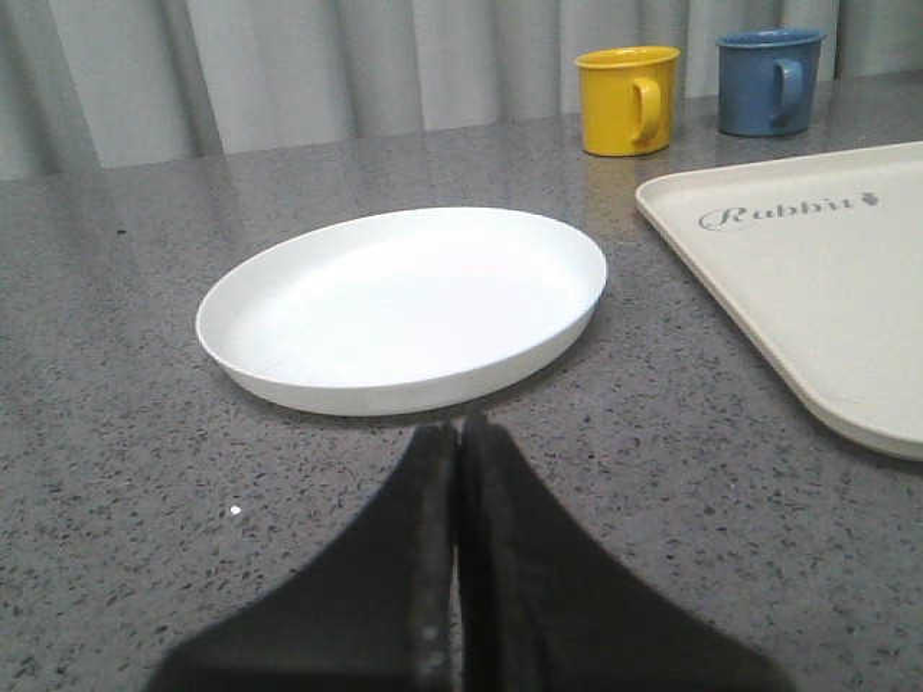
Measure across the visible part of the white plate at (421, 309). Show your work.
Real size ≈ 16.9 cm
Edge pixels: (199, 339), (603, 285)
Size in pixels = √((603 − 199)² + (339 − 285)²) = 408 px
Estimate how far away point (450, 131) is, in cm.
68.8
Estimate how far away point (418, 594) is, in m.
0.069
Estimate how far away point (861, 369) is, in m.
0.251
